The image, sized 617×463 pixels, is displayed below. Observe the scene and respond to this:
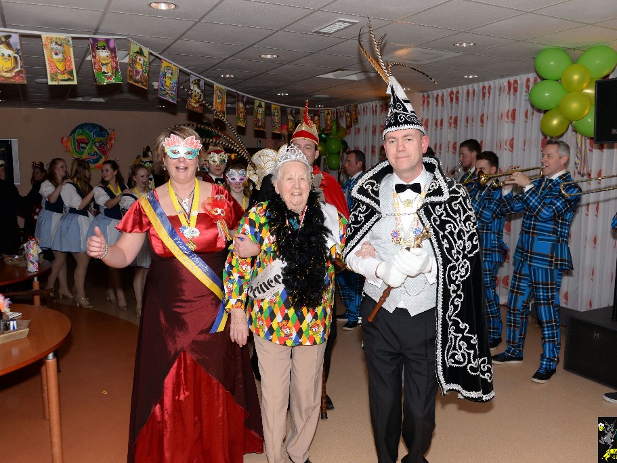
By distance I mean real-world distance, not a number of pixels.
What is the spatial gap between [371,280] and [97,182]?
9849mm

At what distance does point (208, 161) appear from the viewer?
184 inches

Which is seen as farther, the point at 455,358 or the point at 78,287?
the point at 78,287

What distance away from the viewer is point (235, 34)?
4728 mm

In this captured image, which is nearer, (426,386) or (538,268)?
(426,386)

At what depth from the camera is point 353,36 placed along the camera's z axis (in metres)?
4.77

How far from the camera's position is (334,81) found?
7174 mm

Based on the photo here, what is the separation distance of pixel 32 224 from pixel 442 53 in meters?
7.07

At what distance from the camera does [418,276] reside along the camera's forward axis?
2408 millimetres

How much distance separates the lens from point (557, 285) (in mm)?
4271

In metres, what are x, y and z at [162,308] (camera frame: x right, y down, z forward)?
(-0.73, 0.38, 2.68)

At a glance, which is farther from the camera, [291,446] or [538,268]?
[538,268]

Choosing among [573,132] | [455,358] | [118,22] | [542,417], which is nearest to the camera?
[455,358]

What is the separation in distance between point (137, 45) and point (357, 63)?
2393 mm

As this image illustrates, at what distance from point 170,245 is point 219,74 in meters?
4.52

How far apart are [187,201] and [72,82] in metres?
2.34

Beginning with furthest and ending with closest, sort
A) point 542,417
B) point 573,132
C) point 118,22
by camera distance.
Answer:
point 573,132 → point 118,22 → point 542,417

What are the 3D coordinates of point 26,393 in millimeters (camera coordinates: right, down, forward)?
(-2162, 1239, 4084)

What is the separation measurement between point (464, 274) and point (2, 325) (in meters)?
2.21

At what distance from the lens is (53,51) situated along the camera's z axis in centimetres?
433

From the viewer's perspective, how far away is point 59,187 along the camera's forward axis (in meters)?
6.62

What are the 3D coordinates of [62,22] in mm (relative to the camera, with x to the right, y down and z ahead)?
(-1988, -1692, 4315)

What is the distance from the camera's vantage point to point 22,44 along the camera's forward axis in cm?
501
